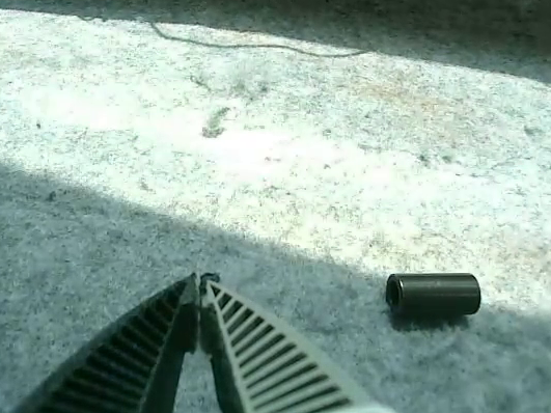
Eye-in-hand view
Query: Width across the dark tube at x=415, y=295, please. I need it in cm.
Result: Maybe 1.8 cm.
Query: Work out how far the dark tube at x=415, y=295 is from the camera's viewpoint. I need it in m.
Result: Depth: 0.195 m.
